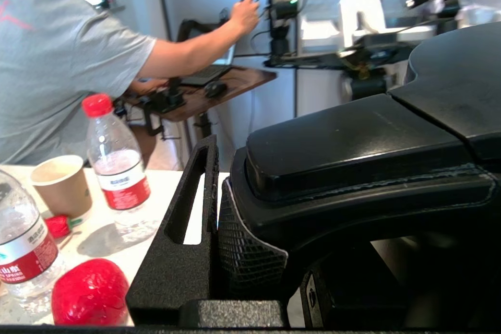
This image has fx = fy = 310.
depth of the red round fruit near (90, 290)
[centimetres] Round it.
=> 32 centimeters
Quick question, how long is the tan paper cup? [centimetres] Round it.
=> 10 centimeters
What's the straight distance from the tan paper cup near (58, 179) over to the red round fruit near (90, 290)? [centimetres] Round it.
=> 20 centimeters
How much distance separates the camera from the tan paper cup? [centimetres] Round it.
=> 45 centimeters
